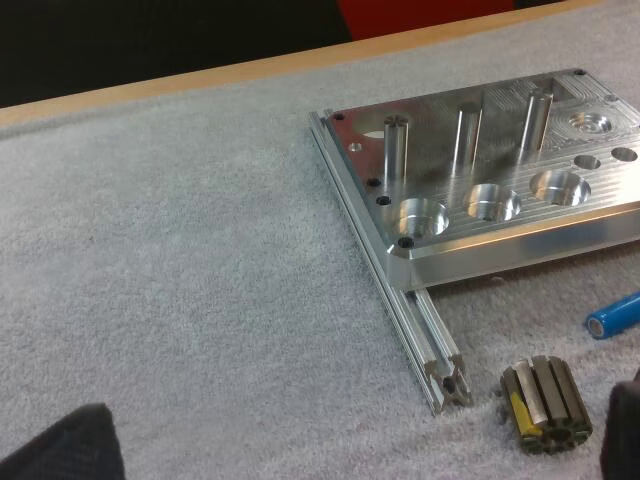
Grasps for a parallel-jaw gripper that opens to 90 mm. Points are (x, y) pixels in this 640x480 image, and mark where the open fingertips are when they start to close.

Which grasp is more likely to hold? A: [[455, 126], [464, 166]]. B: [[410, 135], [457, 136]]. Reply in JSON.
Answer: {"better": "A", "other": "finger_hits_object"}

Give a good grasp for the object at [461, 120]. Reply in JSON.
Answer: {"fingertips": [[440, 145], [488, 145]]}

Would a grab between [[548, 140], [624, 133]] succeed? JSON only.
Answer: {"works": false, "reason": "finger_hits_object"}

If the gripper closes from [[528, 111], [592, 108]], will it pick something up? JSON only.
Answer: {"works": false, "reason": "misses"}

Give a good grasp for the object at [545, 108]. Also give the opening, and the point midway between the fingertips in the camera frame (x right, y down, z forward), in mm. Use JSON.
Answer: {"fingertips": [[508, 118], [555, 145]], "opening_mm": 43, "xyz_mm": [144, -86, 442]}

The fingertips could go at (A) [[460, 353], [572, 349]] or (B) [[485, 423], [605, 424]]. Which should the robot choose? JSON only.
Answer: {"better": "B", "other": "misses"}

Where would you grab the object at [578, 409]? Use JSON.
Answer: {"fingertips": [[485, 416], [591, 410]]}

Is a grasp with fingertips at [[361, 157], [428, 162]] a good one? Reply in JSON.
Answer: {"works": true}

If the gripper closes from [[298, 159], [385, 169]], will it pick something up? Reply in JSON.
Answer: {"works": false, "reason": "finger_hits_object"}

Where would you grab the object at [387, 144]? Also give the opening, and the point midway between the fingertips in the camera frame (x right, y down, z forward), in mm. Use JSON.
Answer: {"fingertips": [[368, 158], [421, 159]], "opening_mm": 37, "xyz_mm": [44, -64, 426]}

